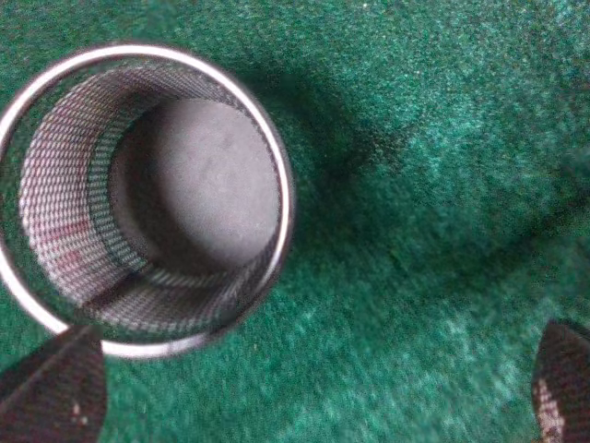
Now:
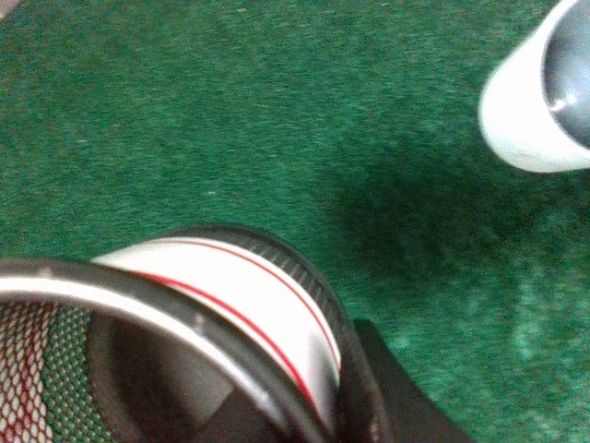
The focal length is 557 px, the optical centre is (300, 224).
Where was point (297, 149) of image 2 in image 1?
out of view
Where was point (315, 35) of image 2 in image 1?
out of view
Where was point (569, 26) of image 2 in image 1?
out of view
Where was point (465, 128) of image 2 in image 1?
out of view
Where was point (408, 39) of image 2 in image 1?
out of view
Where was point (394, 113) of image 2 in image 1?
out of view
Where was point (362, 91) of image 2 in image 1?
out of view
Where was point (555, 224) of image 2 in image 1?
out of view
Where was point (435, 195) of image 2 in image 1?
out of view
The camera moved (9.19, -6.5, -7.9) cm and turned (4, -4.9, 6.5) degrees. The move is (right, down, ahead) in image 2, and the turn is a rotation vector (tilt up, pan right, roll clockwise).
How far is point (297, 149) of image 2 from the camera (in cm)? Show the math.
Same point in image 1: out of view, so can't triangulate
Depth ~ 32.5 cm
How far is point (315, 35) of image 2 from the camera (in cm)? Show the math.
Same point in image 1: out of view, so can't triangulate
Depth ~ 32.2 cm
